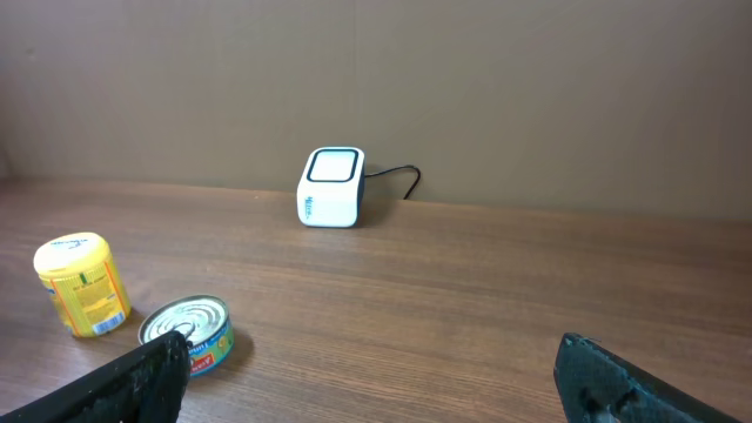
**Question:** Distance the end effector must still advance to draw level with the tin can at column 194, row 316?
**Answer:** 20.0 centimetres

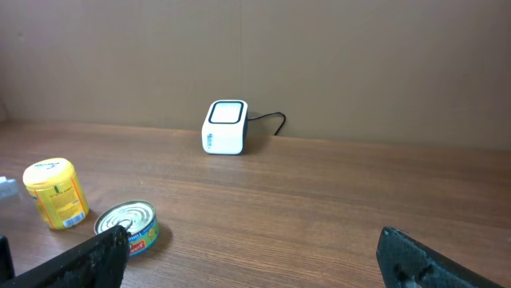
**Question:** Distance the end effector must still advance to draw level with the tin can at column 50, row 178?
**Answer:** 21.3 centimetres

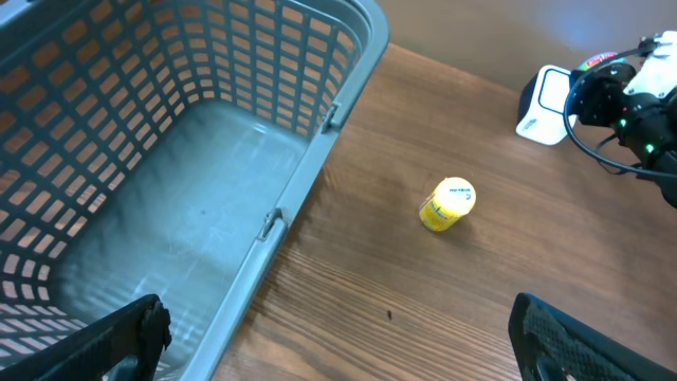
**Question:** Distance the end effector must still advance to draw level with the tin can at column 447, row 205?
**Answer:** 35.4 centimetres

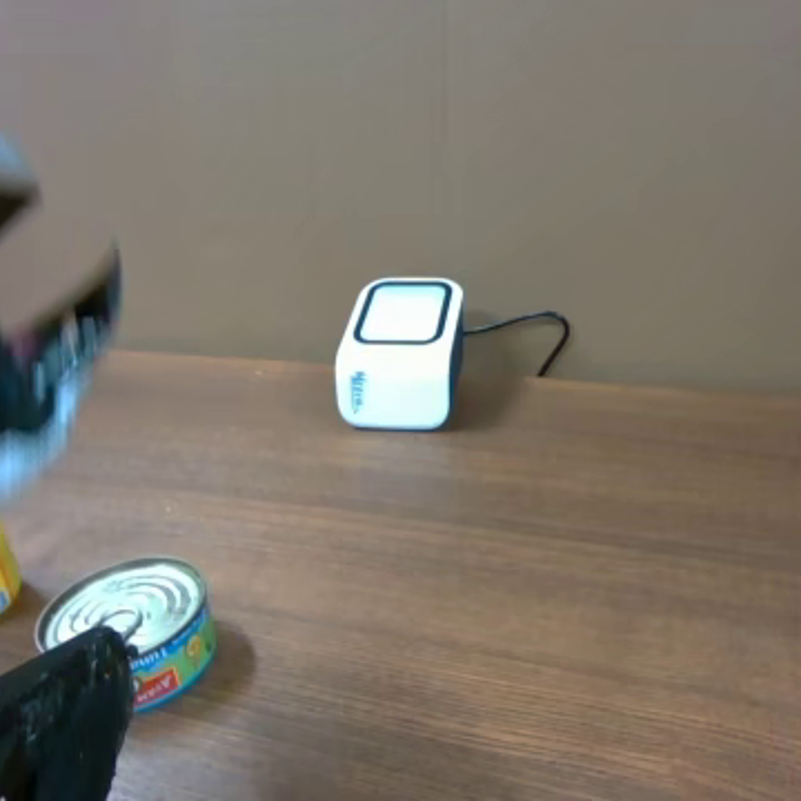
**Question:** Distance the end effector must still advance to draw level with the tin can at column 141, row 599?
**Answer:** 20.0 centimetres

